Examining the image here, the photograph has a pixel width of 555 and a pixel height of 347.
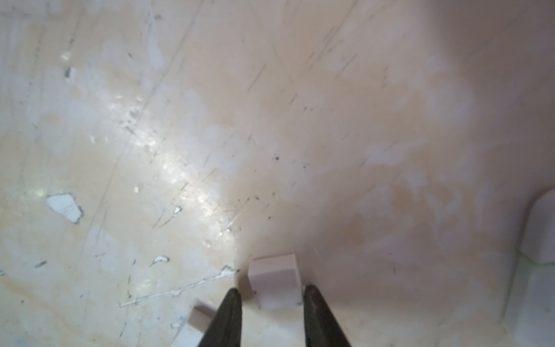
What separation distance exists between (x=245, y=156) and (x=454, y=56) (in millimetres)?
65

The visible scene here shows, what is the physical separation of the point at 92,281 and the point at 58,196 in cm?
3.8

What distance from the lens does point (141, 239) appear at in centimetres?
9.2

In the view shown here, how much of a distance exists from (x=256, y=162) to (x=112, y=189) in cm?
5.4

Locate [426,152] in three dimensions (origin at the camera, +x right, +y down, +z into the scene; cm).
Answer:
(4.6, -0.6, 7.5)

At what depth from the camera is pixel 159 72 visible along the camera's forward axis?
0.227ft

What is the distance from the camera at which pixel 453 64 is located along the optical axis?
0.216ft

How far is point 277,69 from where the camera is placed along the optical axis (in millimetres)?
68

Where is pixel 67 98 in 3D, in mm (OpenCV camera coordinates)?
(-67, -22, 73)

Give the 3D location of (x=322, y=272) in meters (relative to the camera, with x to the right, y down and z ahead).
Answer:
(0.017, 0.035, 0.093)

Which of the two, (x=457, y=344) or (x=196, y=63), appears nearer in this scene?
(x=196, y=63)

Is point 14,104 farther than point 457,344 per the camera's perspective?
No

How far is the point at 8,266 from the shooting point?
0.100 meters

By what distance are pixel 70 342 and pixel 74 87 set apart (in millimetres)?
118

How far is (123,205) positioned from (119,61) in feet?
0.154

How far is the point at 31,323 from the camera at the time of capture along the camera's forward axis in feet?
0.368

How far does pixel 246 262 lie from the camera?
93 mm

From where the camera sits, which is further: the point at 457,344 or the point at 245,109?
the point at 457,344

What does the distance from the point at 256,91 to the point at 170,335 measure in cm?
11.0

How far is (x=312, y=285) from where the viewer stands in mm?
96

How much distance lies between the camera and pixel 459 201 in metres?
0.081
